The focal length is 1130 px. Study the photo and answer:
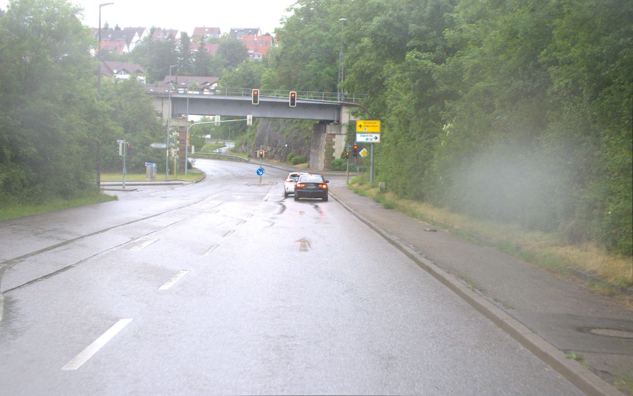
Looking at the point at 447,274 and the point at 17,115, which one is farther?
the point at 17,115

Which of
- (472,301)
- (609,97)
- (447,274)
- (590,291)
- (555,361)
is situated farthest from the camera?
(609,97)

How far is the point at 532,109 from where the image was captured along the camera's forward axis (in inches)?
1122

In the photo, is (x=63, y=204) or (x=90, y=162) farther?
(x=90, y=162)

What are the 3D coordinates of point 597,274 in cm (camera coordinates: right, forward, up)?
(436, 1740, -122)

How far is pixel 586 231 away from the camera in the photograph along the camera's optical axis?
21430 millimetres

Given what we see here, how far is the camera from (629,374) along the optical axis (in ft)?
24.8

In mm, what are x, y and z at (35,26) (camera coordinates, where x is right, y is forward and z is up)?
(-10414, 42203, 6204)

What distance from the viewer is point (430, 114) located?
48.4 metres

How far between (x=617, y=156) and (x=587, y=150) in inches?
134

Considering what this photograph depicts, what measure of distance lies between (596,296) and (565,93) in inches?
527

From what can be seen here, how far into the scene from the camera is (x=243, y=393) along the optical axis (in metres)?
7.75

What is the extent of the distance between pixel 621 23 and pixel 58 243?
1148 centimetres

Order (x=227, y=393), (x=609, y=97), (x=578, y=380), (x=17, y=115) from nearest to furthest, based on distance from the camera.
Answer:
(x=227, y=393), (x=578, y=380), (x=609, y=97), (x=17, y=115)

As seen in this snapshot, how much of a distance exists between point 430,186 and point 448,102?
4.31 metres

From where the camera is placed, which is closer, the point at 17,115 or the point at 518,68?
the point at 518,68

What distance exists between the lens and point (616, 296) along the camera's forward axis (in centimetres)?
1494

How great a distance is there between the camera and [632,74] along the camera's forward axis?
71.4ft

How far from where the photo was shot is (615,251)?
1849cm

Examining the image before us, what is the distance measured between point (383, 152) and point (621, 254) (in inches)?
2431

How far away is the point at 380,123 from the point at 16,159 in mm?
36997

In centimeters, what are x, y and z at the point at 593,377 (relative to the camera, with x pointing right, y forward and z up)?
(200, 806, -130)

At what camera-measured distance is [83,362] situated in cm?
889
